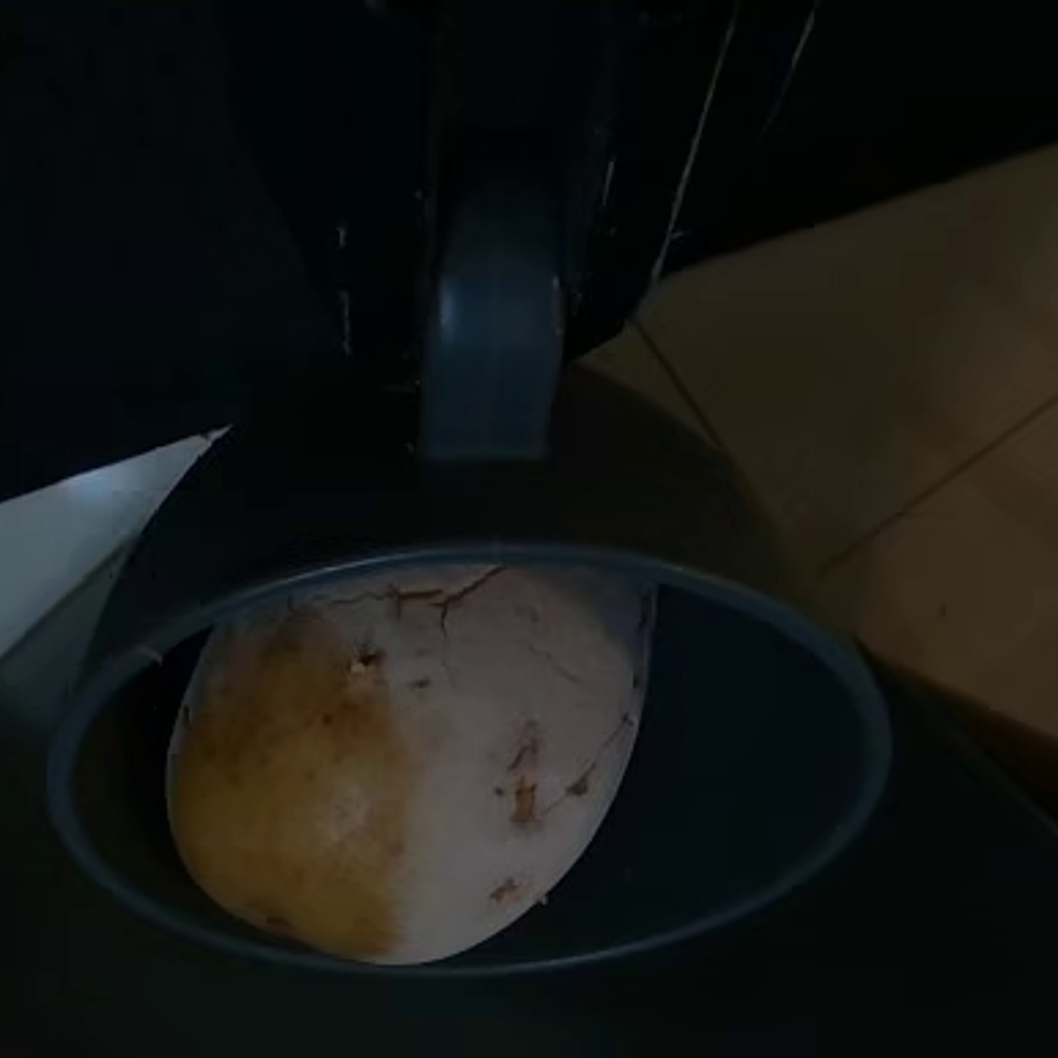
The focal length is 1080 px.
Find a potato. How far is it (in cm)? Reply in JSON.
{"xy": [404, 744], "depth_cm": 11.2}
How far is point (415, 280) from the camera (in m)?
0.08
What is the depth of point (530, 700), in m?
0.12
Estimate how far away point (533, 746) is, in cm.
11.7
